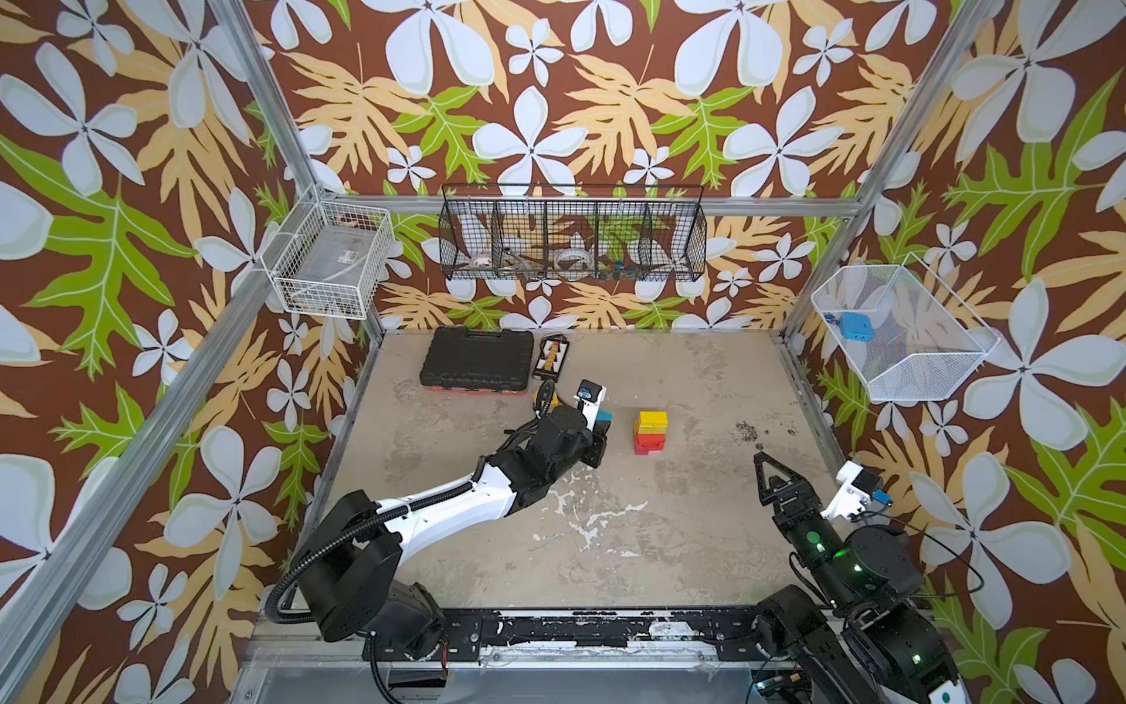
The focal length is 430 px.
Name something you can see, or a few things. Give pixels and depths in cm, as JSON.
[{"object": "blue object in basket", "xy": [854, 325], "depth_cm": 87.8}, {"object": "white wire basket", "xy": [328, 258], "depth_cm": 86.9}, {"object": "black wire basket", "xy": [546, 231], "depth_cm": 98.7}, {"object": "black tool case", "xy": [464, 360], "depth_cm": 110.5}, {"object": "white mesh basket", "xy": [908, 337], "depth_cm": 83.0}]
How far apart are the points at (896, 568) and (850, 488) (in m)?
0.135
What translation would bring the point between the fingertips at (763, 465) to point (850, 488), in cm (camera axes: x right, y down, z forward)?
7.7, 1.3, -8.5
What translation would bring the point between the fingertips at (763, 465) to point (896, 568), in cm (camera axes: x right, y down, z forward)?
4.8, 6.8, -20.5
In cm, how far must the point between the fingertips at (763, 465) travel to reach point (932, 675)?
28.8
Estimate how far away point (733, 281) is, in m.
1.131
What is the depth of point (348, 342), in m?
1.126
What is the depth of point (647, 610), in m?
0.789
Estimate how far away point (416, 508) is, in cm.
48.8
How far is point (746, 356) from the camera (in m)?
1.181
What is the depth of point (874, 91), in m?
0.797
